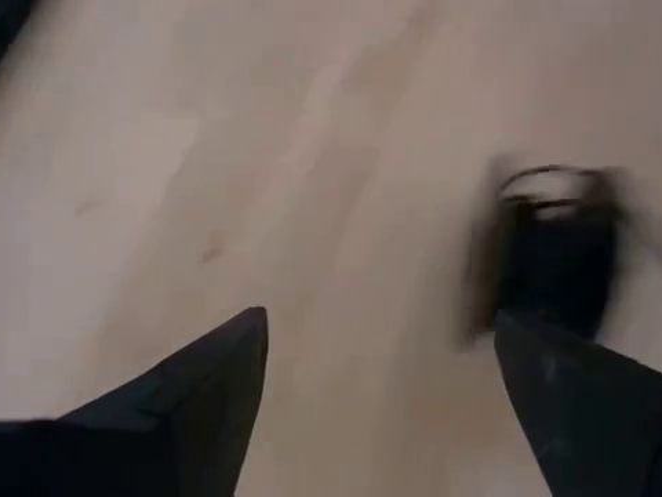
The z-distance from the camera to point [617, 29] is 0.194 m.
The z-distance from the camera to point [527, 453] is 0.162 m.
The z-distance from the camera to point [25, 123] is 0.243 m.
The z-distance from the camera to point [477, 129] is 0.195 m.
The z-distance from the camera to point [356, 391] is 0.179 m.
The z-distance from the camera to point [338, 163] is 0.204 m.
